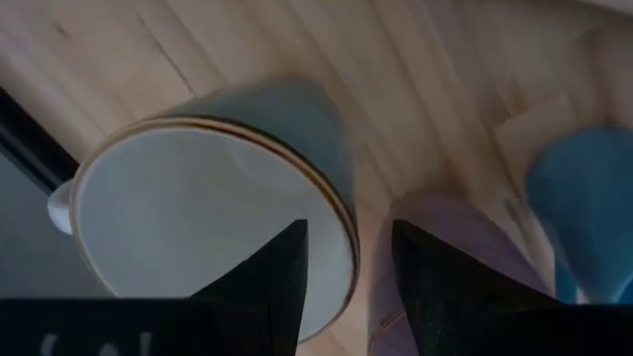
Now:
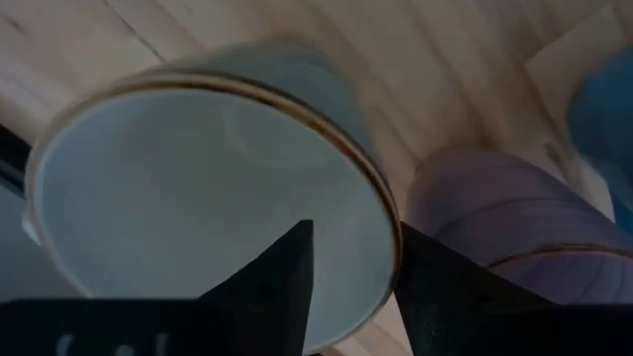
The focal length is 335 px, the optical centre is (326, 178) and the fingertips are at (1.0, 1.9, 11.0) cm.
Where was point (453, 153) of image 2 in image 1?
[425, 195]
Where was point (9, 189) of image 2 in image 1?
[35, 183]
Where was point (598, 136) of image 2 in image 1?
[545, 202]
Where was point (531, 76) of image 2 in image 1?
[498, 140]
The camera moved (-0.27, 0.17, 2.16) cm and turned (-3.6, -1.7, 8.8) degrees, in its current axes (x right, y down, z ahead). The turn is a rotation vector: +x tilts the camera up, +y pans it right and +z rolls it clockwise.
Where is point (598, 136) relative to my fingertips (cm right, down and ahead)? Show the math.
In image 1: (545, 202)
Lens distortion: small
Corrected for the turn = (545, 202) rotated by (3.6, 1.7, -8.8) degrees = (559, 146)
Shift in x = 559 − 598 = -39 px
Pixels from centre = 559 − 326 = 233 px
Depth = (focal length × move right − pixels from centre × move ahead) / shift = (335 × (-0.27) − 233 × 2.16) / (-39) = (-90.45 − 503.28) / (-39) = -593.73 / (-39) = 15.2 cm
Right of the camera ≈ 12.5 cm
Down from the camera ≈ -1.9 cm
Offset = (right, down, depth) − fingertips = (12.5, -1.9, 15.2) − (1.0, 1.9, 11.0) = (11.5, -3.8, 4.2) cm
Is that point where the fingertips would close? no
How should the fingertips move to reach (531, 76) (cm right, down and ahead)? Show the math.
In image 1: (498, 140)
Lens distortion: small
Corrected for the turn = (498, 140) rotated by (3.6, 1.7, -8.8) degrees = (503, 90)
Shift in x = 503 − 531 = -28 px
Pixels from centre = 503 − 326 = 177 px
Depth = (focal length × move right − pixels from centre × move ahead) / shift = (335 × (-0.27) − 177 × 2.16) / (-28) = (-90.45 − 382.32) / (-28) = -472.77 / (-28) = 16.9 cm
Right of the camera ≈ 10.5 cm
Down from the camera ≈ -5.2 cm
Offset = (right, down, depth) − fingertips = (10.5, -5.2, 16.9) − (1.0, 1.9, 11.0) = (9.5, -7.1, 5.9) cm
Is that point where the fingertips would close? no
